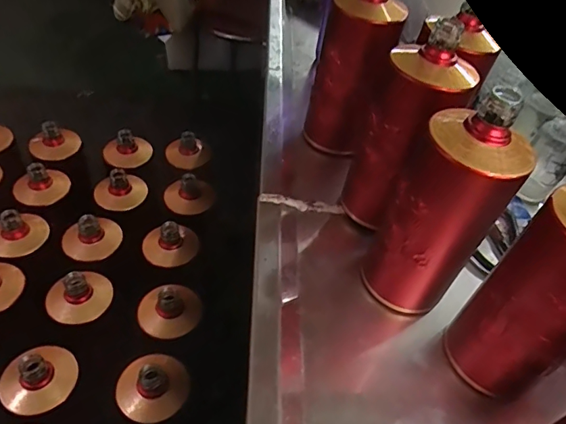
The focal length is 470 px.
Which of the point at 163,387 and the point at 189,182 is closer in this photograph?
the point at 163,387

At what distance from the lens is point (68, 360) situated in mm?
543

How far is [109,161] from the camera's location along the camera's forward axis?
78.7 centimetres

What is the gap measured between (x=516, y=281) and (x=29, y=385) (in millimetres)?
496

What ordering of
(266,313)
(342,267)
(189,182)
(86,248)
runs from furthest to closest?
(189,182) → (86,248) → (342,267) → (266,313)

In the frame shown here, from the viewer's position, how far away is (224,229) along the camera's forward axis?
681 millimetres

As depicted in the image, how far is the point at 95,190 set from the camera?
2.381ft

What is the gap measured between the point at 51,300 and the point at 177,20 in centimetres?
108.2

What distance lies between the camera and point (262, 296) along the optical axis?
1.385 feet

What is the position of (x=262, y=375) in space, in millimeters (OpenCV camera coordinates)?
(-16, 128, 366)

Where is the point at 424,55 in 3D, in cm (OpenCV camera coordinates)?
(12.3, -13.6, 41.0)

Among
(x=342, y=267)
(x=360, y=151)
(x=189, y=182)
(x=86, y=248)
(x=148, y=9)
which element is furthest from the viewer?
(x=148, y=9)

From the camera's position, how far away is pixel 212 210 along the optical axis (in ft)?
2.42

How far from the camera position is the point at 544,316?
32.8 centimetres

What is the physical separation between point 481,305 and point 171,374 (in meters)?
0.35

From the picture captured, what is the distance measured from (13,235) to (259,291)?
1.322 feet

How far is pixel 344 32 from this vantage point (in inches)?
19.45

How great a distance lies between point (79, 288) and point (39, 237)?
0.14m

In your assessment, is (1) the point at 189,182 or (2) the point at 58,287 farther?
(1) the point at 189,182

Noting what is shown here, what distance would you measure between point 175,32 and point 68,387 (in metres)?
1.18

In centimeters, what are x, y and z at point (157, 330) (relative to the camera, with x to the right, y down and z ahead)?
(-15.6, 14.8, 58.8)

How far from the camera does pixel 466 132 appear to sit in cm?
33.6
